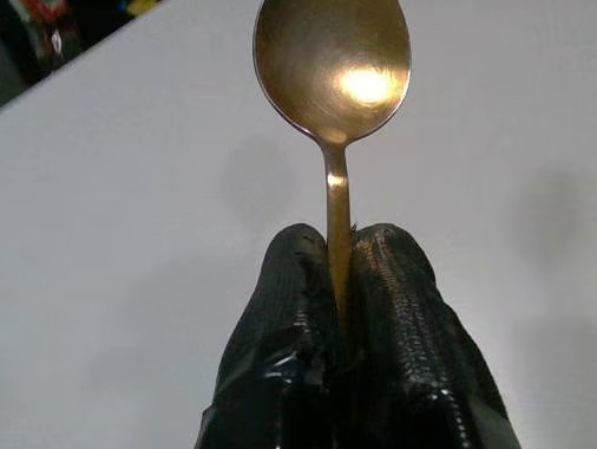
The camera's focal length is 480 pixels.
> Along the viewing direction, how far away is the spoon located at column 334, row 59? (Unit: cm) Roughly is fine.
That's 12 centimeters.
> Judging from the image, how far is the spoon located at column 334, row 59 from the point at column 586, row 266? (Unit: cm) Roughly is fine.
Around 13 centimeters, point to point.
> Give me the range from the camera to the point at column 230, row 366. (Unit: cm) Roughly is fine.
About 7 centimeters from the camera.
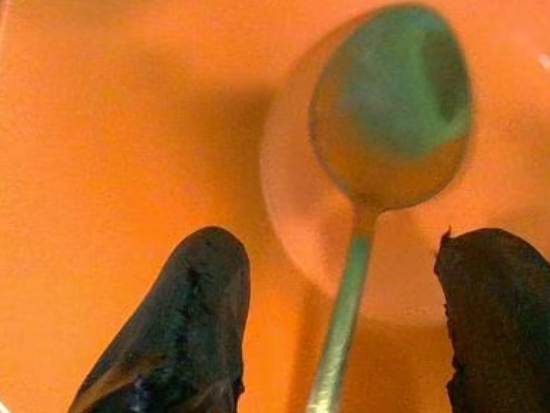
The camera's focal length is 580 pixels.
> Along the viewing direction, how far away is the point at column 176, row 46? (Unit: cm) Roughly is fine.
That's 14 centimeters.
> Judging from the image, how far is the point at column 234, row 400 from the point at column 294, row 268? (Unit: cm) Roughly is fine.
Around 7 centimeters, point to point.
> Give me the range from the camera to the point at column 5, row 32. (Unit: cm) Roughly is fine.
About 11 centimeters from the camera.
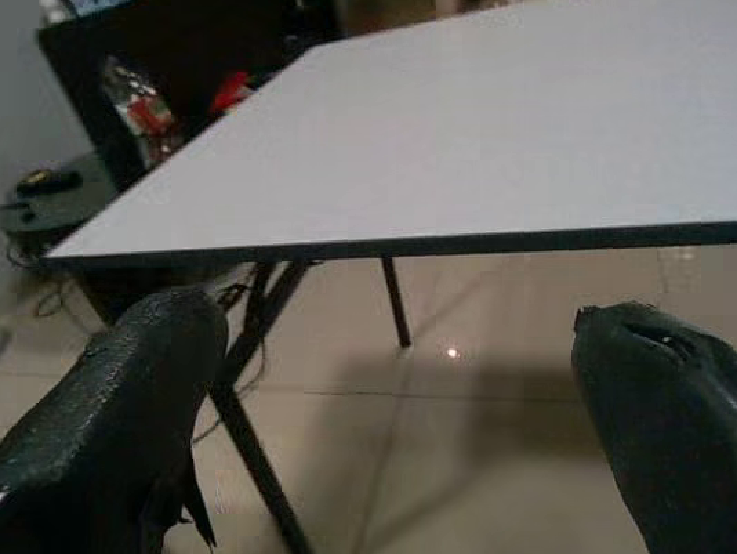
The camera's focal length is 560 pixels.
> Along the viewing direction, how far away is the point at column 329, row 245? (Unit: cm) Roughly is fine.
That's 41 centimeters.
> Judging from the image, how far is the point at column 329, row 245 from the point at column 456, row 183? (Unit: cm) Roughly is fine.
Around 11 centimeters, point to point.
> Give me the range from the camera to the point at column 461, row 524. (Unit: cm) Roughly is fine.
About 88 centimeters from the camera.
